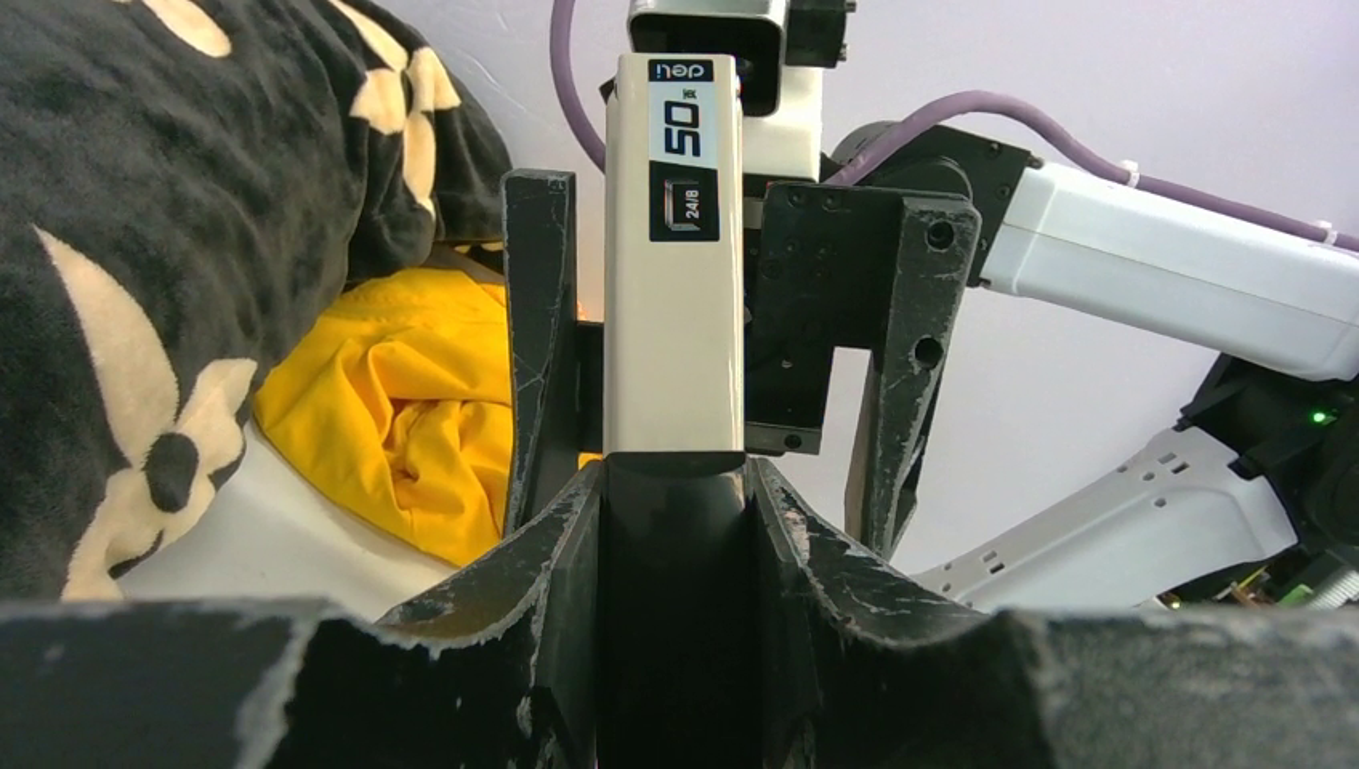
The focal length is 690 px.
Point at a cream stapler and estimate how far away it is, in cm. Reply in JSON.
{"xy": [673, 321], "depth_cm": 12.7}
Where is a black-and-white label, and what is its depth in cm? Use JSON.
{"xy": [683, 152], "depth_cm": 13.3}
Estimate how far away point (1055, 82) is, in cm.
58.8
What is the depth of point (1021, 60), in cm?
58.5
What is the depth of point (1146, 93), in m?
0.585
